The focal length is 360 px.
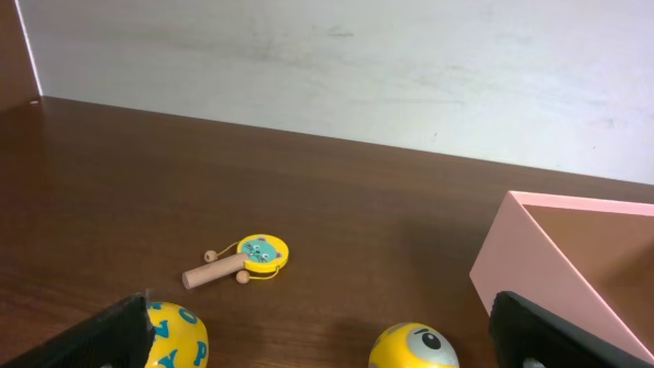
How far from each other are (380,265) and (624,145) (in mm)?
518

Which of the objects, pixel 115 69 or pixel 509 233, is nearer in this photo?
pixel 509 233

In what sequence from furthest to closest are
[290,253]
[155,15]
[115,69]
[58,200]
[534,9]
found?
1. [115,69]
2. [155,15]
3. [534,9]
4. [58,200]
5. [290,253]

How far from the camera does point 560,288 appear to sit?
9.36 inches

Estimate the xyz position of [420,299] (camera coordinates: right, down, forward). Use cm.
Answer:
(8.7, 10.7, 33.0)

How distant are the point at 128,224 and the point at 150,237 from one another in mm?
35

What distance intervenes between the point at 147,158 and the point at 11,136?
198 millimetres

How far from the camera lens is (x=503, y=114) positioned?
58.3 cm

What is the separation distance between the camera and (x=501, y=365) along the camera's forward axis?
0.09 meters

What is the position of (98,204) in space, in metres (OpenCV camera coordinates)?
(-0.252, 0.023, 0.389)

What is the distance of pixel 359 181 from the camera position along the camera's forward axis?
1.655 feet

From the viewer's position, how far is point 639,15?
1.642ft

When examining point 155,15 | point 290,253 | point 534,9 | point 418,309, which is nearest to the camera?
point 418,309

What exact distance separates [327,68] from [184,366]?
47.2cm

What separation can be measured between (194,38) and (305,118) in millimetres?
215

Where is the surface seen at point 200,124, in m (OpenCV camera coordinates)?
(-0.215, -0.101, 0.605)

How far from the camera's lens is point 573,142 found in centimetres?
59.6

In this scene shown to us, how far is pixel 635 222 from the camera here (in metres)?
0.33

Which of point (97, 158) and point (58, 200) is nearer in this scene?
point (58, 200)

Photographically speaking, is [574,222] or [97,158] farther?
[97,158]

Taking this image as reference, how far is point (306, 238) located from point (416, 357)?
192 millimetres

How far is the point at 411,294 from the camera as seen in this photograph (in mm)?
333

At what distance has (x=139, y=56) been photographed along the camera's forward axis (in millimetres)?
585
